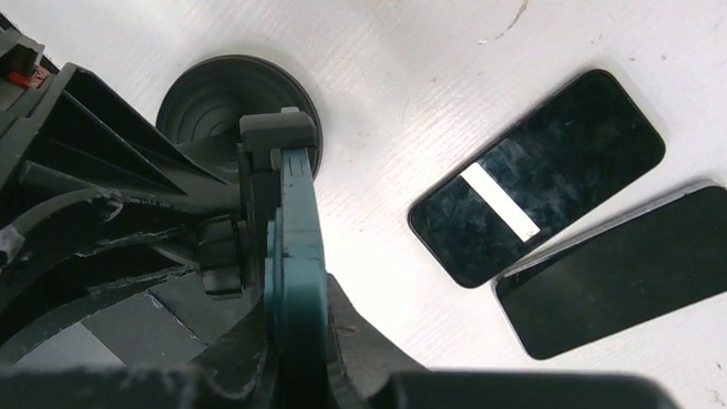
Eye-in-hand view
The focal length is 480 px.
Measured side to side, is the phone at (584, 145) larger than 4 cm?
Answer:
Yep.
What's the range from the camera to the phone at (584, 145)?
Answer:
28.6 cm.
